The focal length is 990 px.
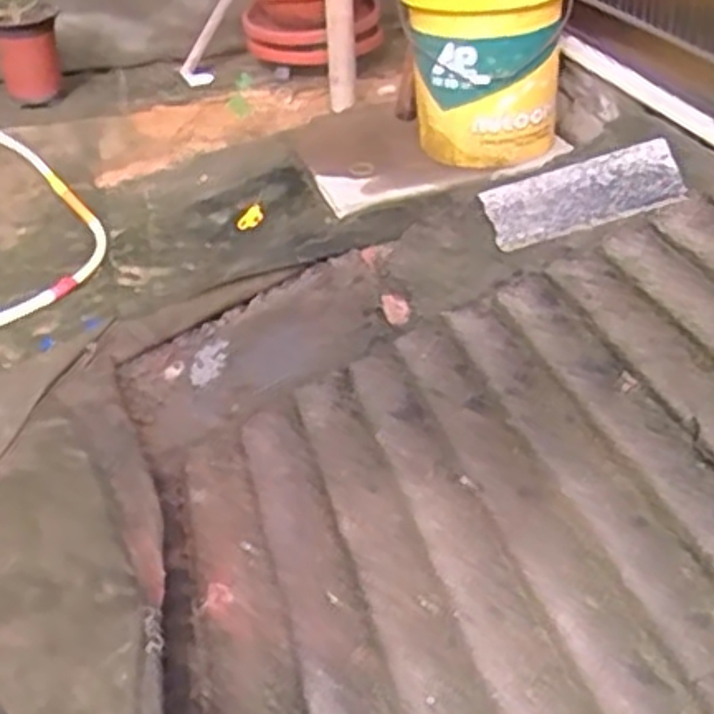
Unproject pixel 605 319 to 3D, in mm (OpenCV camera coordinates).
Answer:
(309, -47, 1248)

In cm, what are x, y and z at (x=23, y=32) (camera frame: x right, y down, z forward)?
(-83.2, -81.0, 238.1)

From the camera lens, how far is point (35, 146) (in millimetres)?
2287

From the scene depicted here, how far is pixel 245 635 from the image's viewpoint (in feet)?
3.777

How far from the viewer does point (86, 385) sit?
1.573 m

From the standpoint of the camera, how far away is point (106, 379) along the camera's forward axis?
1583 mm

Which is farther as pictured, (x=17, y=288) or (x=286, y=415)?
(x=17, y=288)

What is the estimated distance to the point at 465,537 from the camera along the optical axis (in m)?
1.094

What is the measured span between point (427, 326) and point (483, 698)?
564mm

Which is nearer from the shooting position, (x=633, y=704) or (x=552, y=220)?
(x=633, y=704)

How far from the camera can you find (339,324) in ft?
4.937

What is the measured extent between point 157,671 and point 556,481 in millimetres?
477

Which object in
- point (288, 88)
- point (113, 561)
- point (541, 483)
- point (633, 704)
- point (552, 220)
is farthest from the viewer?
point (288, 88)

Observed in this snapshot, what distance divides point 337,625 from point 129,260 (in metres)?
1.042

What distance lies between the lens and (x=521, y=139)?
5.871 feet

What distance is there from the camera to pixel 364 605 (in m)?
1.107

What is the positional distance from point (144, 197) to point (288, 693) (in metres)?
1.321

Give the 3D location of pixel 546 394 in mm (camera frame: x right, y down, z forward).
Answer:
(226, 43, 1204)

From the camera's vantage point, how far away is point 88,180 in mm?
2158

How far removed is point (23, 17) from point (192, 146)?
0.613m

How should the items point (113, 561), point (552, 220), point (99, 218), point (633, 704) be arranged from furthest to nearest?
point (99, 218)
point (552, 220)
point (113, 561)
point (633, 704)

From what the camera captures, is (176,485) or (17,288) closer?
(176,485)

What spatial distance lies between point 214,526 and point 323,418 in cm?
19.9
